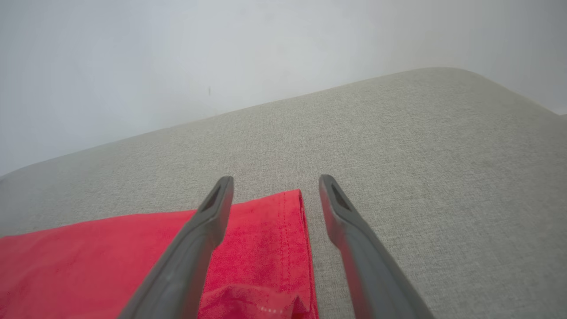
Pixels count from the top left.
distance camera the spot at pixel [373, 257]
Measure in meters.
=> 0.068
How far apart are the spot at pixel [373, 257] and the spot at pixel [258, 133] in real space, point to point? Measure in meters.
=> 0.236
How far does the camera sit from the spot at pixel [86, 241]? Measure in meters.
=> 0.199
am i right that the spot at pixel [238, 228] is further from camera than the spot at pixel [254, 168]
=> No.
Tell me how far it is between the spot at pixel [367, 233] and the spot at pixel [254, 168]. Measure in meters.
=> 0.164
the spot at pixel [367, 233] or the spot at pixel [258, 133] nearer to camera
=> spot at pixel [367, 233]
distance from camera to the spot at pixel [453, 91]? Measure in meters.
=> 0.265
